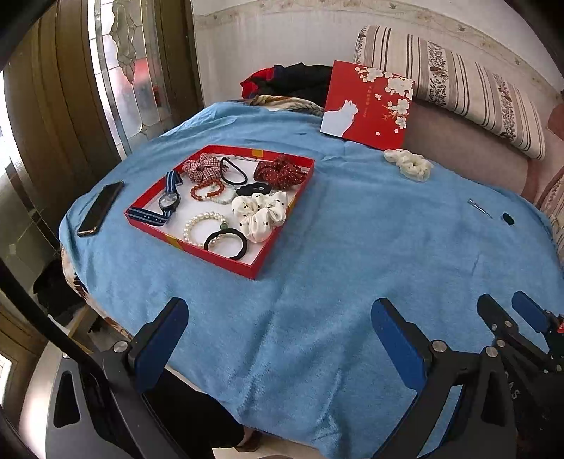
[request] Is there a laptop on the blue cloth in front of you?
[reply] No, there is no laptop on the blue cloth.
[request] How far is the dark red scrunchie located at <280, 173> from me, looking through this camera? No need to be exact.
[reply] 351 mm.
[request] In three-dimensional space, how far apart are the dark phone located at <100, 208> and the dark red scrunchie located at <280, 173>? No need to be exact.
[reply] 399 mm.
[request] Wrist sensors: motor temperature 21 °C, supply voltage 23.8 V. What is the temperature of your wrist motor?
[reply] My wrist motor temperature is 21 °C.
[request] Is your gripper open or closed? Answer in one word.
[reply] Open
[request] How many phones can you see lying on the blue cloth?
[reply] There is one phone on the blue cloth.
